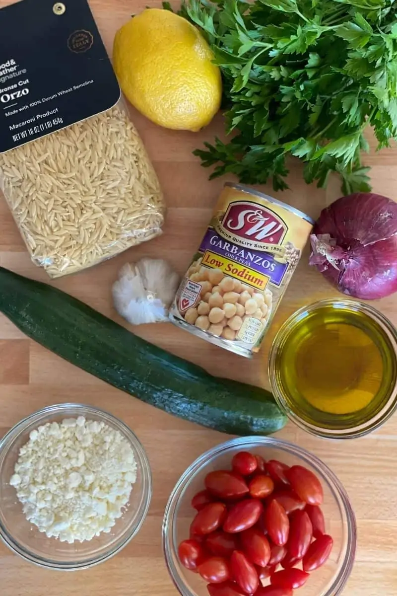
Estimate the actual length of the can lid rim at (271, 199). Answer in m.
Around 0.07 meters.
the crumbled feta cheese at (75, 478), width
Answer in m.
Around 0.09 meters.
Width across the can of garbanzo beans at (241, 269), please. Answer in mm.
Around 70 millimeters.
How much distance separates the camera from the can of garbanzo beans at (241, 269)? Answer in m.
Around 0.64 meters.
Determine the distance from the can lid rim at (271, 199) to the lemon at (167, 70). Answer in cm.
Around 12 centimeters.
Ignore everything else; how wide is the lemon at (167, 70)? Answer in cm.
Around 7 centimeters.
